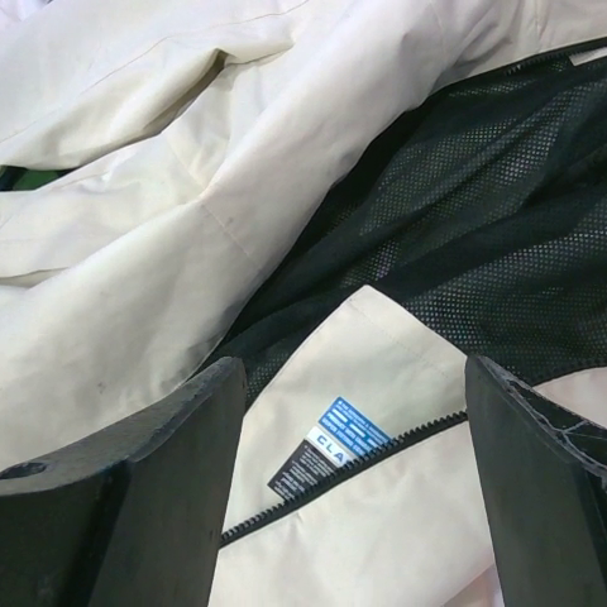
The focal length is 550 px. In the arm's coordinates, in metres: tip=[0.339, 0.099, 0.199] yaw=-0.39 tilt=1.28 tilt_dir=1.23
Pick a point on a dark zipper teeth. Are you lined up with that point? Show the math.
Dark zipper teeth: pixel (426, 430)
Going straight down, the gripper lands at: (400, 437)
Offset right in the picture ≈ 0.013 m
Offset up in the picture ≈ 0.002 m
Picture right, in the arm's axes = (cos(yaw), sin(yaw)) = (cos(-0.39), sin(-0.39)) = (0.925, -0.380)
Picture up, in the arm's axes = (-sin(yaw), cos(yaw)) = (0.380, 0.925)
Move = offset right * picture right + offset up * picture up = 0.013 * (0.925, -0.380) + 0.002 * (0.380, 0.925) = (0.013, -0.003) m
Target = tip + move = (0.339, 0.099) + (0.013, -0.003) = (0.352, 0.096) m
Distance to move = sqrt(0.013^2 + (-0.003)^2) = 0.013 m
Lined up (within 0.02 m)? 0.013 < 0.02, so yes
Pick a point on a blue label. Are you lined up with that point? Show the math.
Blue label: pixel (344, 423)
Going straight down, the gripper lands at: (400, 437)
Offset right in the picture ≈ -0.032 m
Offset up in the picture ≈ 0.013 m
Picture right, in the arm's axes = (cos(yaw), sin(yaw)) = (cos(-0.39), sin(-0.39)) = (0.925, -0.380)
Picture up, in the arm's axes = (-sin(yaw), cos(yaw)) = (0.380, 0.925)
Move = offset right * picture right + offset up * picture up = -0.032 * (0.925, -0.380) + 0.013 * (0.380, 0.925) = (-0.025, 0.024) m
Target = tip + move = (0.339, 0.099) + (-0.025, 0.024) = (0.314, 0.123) m
Distance to move = sqrt((-0.025)^2 + 0.024^2) = 0.035 m
Lined up (within 0.02 m)? 0.035 >= 0.02, so no
